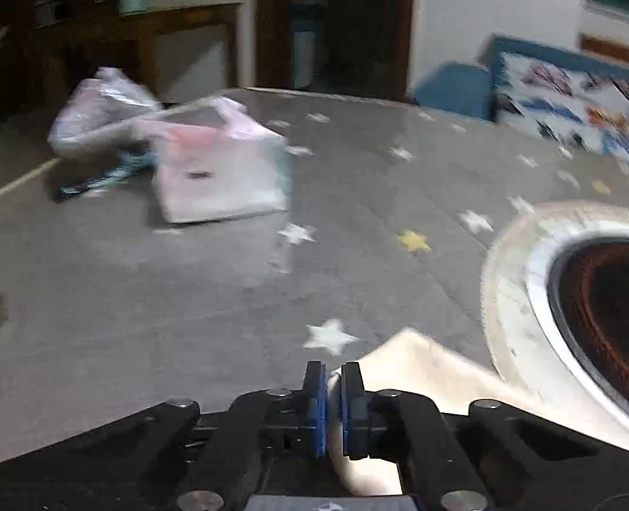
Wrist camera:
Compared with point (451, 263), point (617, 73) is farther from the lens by 1244 mm.
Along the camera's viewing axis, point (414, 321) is 226 mm out.
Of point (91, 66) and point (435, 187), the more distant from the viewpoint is point (91, 66).
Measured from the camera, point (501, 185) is 376 mm away.
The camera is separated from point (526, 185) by 381 mm.
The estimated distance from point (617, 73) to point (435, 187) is 1815 mm.
